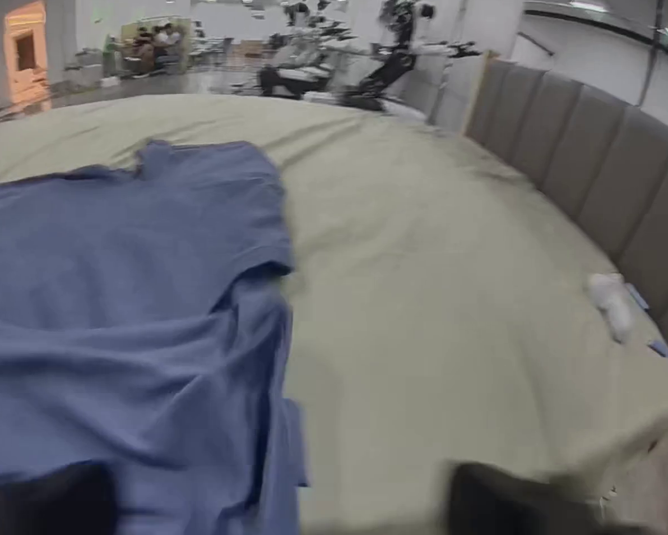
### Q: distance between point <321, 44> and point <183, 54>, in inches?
154.7in.

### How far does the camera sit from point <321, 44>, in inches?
125.5in.

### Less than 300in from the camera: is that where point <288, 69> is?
Yes.

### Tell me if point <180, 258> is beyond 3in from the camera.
Yes.

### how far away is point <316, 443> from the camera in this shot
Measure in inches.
5.7in.

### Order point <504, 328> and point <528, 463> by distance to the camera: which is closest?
Point <528, 463>.

